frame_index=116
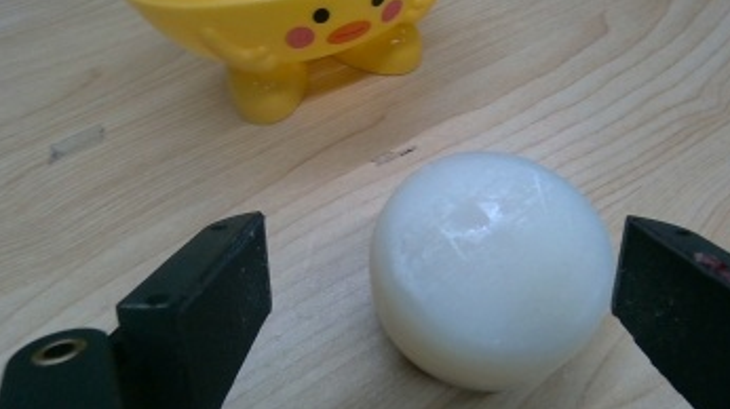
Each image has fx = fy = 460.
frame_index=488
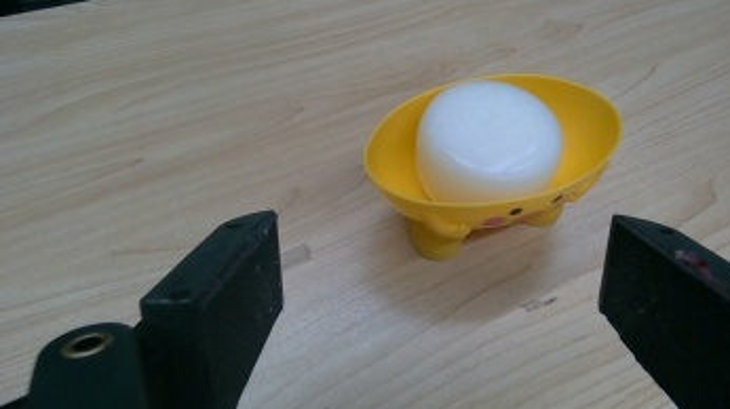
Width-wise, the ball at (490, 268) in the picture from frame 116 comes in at 6.2 centimetres.
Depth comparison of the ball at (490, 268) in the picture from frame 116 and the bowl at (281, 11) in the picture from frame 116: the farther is the bowl.
